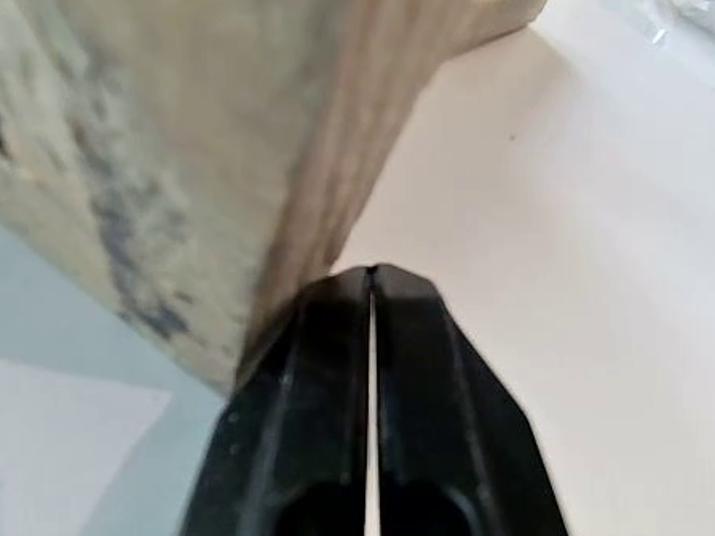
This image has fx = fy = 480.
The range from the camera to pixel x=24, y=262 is 9 cm.
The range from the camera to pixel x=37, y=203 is 9 cm.
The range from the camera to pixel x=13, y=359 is 8 cm.
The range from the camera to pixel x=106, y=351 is 9 cm.
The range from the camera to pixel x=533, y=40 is 24 cm.
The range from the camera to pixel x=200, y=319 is 8 cm.
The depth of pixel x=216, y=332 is 8 cm.
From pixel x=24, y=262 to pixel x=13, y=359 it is 2 cm.
